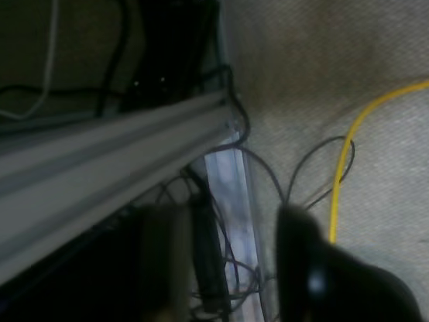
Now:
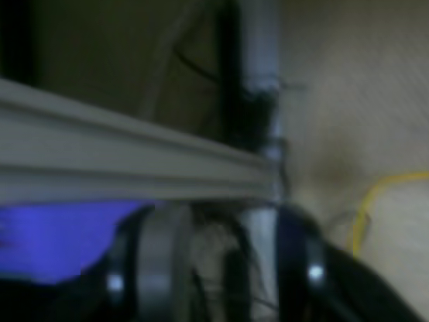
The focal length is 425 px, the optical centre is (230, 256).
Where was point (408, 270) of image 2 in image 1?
[406, 199]
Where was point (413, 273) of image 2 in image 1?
[413, 202]
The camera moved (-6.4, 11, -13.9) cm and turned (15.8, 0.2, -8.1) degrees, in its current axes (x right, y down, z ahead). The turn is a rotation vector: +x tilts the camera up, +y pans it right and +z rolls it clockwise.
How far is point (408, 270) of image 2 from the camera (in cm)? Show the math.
Match in image 1: (406, 199)
Lens distortion: small
Corrected for the turn = (406, 199) rotated by (-15.8, -0.2, 8.1) degrees = (404, 342)
Disparity in y = 342 - 270 = 72 px
Pixels from centre = 342 - 256 = 86 px
Depth = (focal length * move down - pixels from centre * move ahead) / disparity = (425 * 11 - 86 * (-13.9)) / 72 = (4675 - (-1195.4)) / 72 = 5870.4 / 72 = 81.5 cm
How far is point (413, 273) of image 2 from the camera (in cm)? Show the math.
Match in image 1: (413, 202)
Lens distortion: small
Corrected for the turn = (413, 202) rotated by (-15.8, -0.2, 8.1) degrees = (411, 346)
Disparity in y = 346 - 273 = 73 px
Pixels from centre = 346 - 256 = 90 px
Depth = (focal length * move down - pixels from centre * move ahead) / disparity = (425 * 11 - 90 * (-13.9)) / 73 = (4675 - (-1251)) / 73 = 5926 / 73 = 81.2 cm
